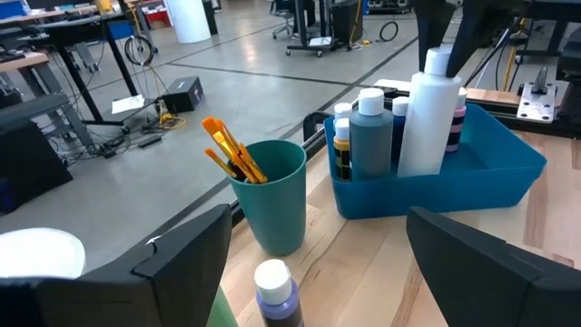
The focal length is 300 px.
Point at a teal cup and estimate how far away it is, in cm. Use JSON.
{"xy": [273, 200], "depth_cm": 29.0}
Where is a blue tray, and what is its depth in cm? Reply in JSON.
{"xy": [491, 171], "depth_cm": 33.6}
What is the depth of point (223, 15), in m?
6.835
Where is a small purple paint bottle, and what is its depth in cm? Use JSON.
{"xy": [277, 290], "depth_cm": 21.2}
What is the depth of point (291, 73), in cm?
363.3
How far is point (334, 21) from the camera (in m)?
4.054
